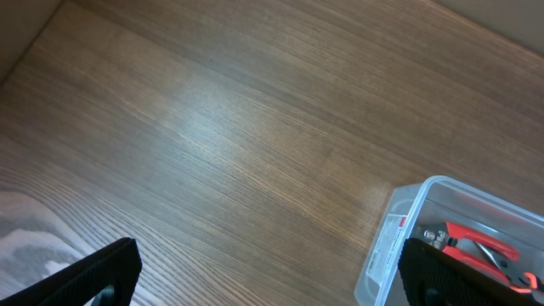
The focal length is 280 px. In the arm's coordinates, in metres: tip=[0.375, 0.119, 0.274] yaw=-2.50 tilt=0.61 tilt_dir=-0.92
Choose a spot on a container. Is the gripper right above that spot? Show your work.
Container: pixel (473, 211)
Going straight down, the gripper lands at: (273, 209)
Error right in the picture ≈ 0.272 m
Error up in the picture ≈ 0.000 m
Picture right, in the arm's axes = (cos(yaw), sin(yaw)) = (cos(-2.50), sin(-2.50)) = (-0.801, -0.598)
Picture up, in the arm's axes = (-sin(yaw), cos(yaw)) = (0.598, -0.801)
Move = error right × picture right + error up × picture up = 0.272 × (-0.801, -0.598) + 0.000 × (0.598, -0.801) = (-0.218, -0.163) m
Goal = tip + move = (0.375, 0.119) + (-0.218, -0.163) = (0.157, -0.044) m
Length of the move = √((-0.218)² + (-0.163)²) = 0.272 m
Lined up (within 0.02 m)? 0.272 ≥ 0.02, so no
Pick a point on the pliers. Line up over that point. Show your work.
Pliers: pixel (440, 235)
Going straight down, the gripper lands at: (273, 209)
Error right in the picture ≈ 0.219 m
Error up in the picture ≈ -0.030 m
Picture right, in the arm's axes = (cos(yaw), sin(yaw)) = (cos(-2.50), sin(-2.50)) = (-0.801, -0.598)
Picture up, in the arm's axes = (-sin(yaw), cos(yaw)) = (0.598, -0.801)
Move = error right × picture right + error up × picture up = 0.219 × (-0.801, -0.598) + (-0.030) × (0.598, -0.801) = (-0.193, -0.107) m
Goal = tip + move = (0.375, 0.119) + (-0.193, -0.107) = (0.182, 0.012) m
Length of the move = √((-0.193)² + (-0.107)²) = 0.221 m
Lined up before moving (within 0.02 m)? 0.221 ≥ 0.02, so no
